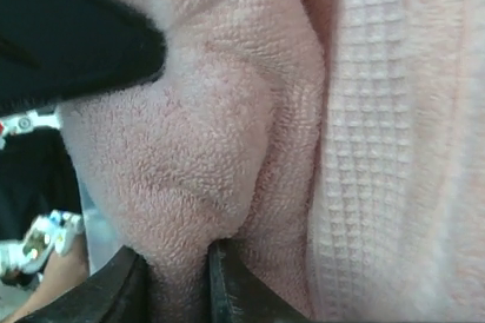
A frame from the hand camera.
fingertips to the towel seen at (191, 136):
1.9in
